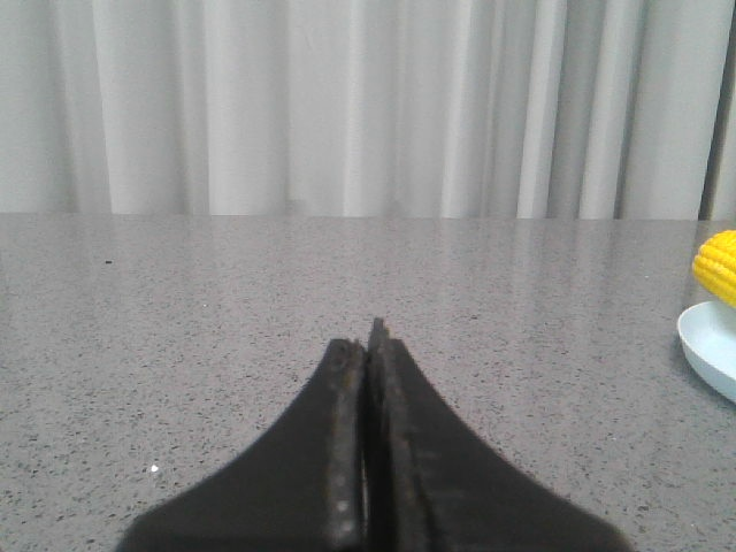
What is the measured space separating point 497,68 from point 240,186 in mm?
366

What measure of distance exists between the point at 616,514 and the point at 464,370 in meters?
0.128

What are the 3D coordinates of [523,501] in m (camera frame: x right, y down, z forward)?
(0.017, 0.028, 0.063)

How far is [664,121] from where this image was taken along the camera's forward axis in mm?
747

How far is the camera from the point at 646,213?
30.96 inches

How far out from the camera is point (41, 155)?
0.740 meters

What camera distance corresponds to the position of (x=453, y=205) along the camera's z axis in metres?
0.761

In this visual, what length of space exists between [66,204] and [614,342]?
70.0 centimetres

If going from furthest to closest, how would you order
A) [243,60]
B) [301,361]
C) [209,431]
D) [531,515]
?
[243,60]
[301,361]
[209,431]
[531,515]

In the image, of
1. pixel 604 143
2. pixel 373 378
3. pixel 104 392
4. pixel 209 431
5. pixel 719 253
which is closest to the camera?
pixel 373 378

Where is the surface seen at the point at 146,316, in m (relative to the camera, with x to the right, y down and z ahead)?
(-0.168, 0.050, 0.428)

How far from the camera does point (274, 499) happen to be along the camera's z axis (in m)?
0.062

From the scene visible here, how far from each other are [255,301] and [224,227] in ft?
0.861

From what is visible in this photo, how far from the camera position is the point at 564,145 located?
76.3cm

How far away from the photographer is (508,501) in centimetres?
6.3

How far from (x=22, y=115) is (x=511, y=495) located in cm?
81.8

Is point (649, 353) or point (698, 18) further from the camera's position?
point (698, 18)

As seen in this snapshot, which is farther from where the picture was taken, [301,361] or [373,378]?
[301,361]

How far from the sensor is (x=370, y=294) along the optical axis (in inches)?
18.71

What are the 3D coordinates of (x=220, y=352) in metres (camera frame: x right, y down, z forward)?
(-0.098, 0.067, 0.374)

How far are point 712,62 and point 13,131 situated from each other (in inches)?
34.98

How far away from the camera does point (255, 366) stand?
0.355 metres
